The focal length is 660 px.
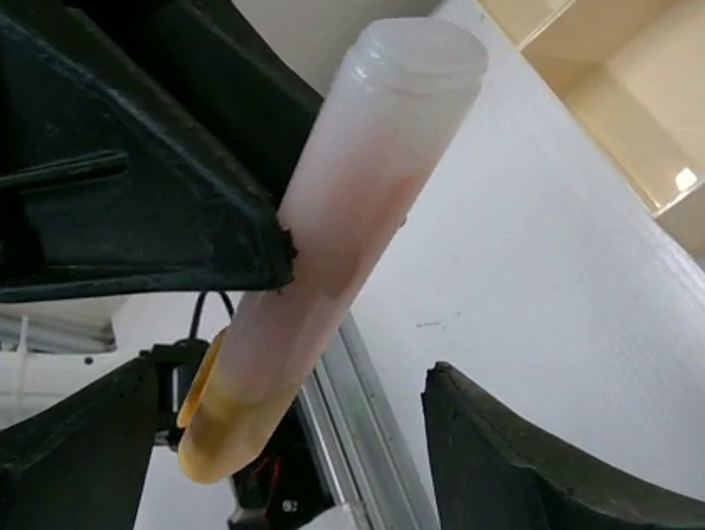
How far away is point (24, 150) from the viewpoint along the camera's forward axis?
129mm

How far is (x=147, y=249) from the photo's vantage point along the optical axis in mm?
116

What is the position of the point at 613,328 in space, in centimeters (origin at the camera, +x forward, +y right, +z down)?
(43.5, 16.8, 4.2)

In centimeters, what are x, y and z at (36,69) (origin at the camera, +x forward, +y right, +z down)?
(12.1, -5.9, -3.6)

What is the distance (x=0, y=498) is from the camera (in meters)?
0.074

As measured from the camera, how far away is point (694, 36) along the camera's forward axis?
456 millimetres

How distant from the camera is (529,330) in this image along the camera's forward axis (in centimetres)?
47.4

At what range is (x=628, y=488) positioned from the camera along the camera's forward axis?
3.13 inches

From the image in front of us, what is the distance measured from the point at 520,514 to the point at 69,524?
6.4 cm

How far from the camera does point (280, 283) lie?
0.103 meters

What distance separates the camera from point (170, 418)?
0.484 meters

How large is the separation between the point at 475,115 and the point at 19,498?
1.747ft

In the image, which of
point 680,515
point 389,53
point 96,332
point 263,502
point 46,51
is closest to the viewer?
point 680,515

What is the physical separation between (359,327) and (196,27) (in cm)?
45.7

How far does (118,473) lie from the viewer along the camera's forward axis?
117 millimetres

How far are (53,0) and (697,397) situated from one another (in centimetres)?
39.3

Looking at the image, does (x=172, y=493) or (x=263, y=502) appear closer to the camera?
(x=263, y=502)

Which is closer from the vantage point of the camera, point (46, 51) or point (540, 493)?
point (540, 493)

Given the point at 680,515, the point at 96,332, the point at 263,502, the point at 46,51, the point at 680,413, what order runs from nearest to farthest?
the point at 680,515
the point at 46,51
the point at 680,413
the point at 263,502
the point at 96,332

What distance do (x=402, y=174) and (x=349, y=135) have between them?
10 mm

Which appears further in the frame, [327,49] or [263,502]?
[327,49]

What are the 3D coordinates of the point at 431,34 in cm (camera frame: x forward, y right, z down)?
(9.3, 1.1, -3.2)

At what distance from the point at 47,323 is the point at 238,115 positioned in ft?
2.523
